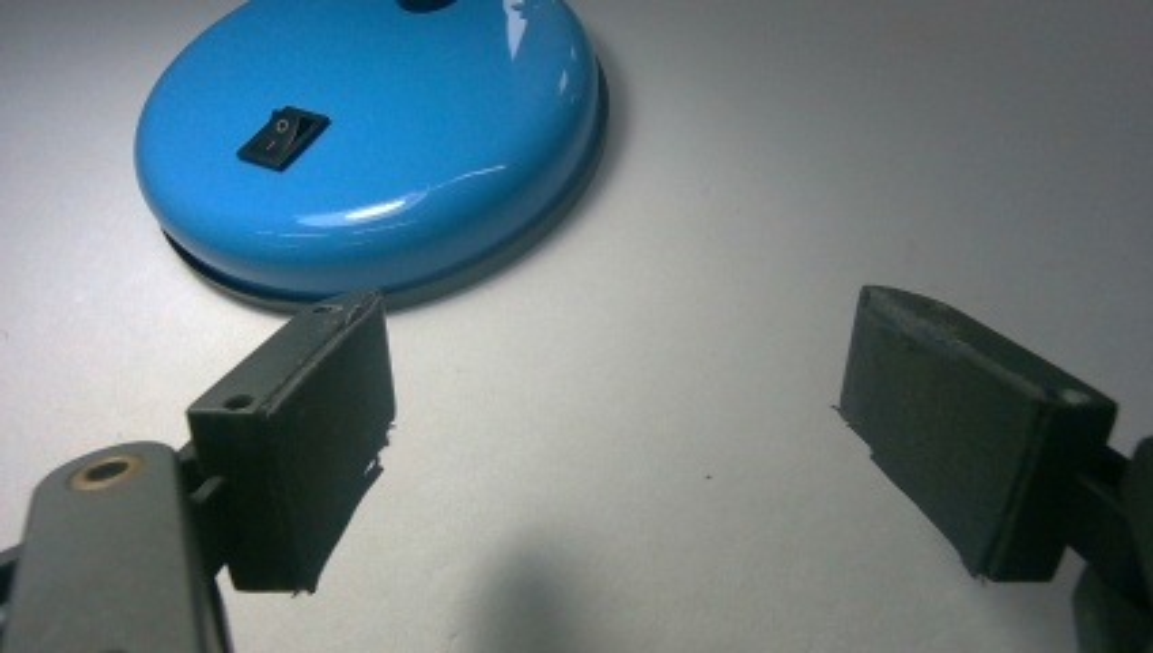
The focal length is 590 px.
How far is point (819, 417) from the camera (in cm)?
13.0
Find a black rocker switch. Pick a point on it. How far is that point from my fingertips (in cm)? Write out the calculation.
Where the fingertips would meet: at (621, 371), depth ~ 11.2 cm
Black rocker switch: at (295, 129), depth ~ 15.6 cm
Ahead = object depth - fingertip depth = 15.6 - 11.2 = 4.4 cm
Right of the fingertips ~ -8.3 cm
Down from the fingertips ~ -6.1 cm
Distance = sqrt(ahead**2 + right**2 + down**2) = sqrt(4.4**2 + (-8.3)**2 + (-6.1)**2) = 11.2 cm
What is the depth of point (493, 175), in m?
0.148
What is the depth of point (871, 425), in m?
0.091
